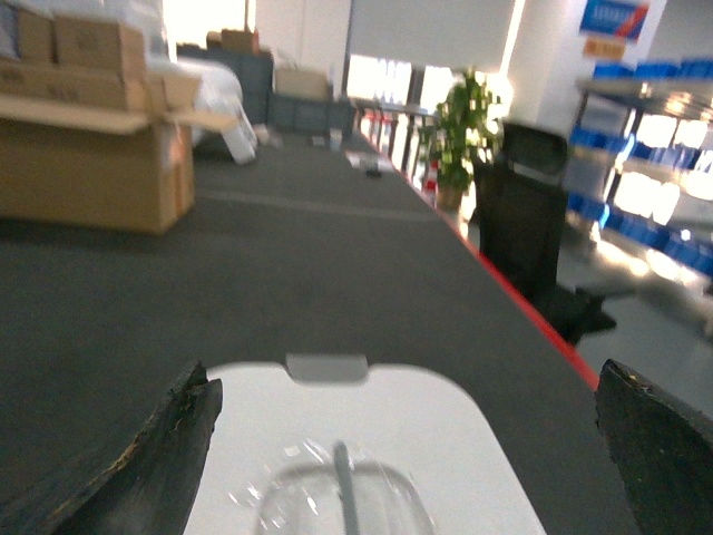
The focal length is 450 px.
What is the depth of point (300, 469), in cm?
27.6
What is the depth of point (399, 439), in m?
0.31
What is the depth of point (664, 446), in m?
0.08
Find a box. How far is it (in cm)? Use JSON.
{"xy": [90, 44], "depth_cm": 87.9}
